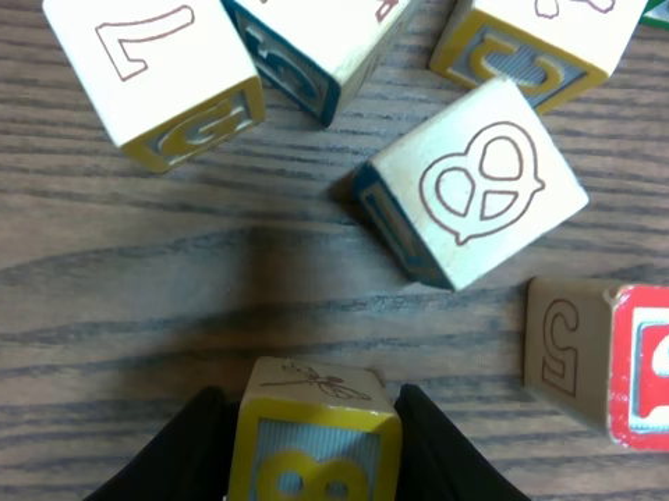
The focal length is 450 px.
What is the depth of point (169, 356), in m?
0.111
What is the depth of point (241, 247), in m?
0.111
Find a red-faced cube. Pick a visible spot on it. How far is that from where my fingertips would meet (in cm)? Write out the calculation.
Where the fingertips would meet: pixel (293, 411), depth ≈ 9.5 cm
Red-faced cube: pixel (636, 345), depth ≈ 8.2 cm
Forward = object depth - fingertip depth = 8.2 - 9.5 = -1.3 cm
Right of the fingertips ≈ 6.3 cm
Down from the fingertips ≈ -1.6 cm
Distance = sqrt(forward^2 + right^2 + down^2) = sqrt((-1.3)^2 + 6.3^2 + (-1.6)^2) = 6.6 cm
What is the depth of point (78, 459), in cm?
11.1
